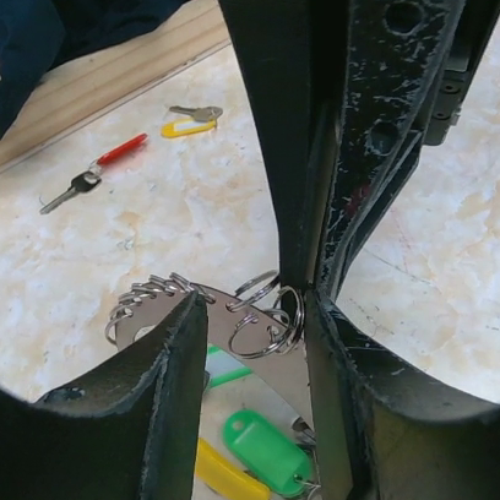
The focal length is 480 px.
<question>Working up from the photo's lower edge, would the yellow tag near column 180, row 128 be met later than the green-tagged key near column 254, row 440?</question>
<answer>yes</answer>
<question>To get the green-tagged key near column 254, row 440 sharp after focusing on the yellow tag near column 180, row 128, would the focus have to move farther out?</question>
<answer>no</answer>
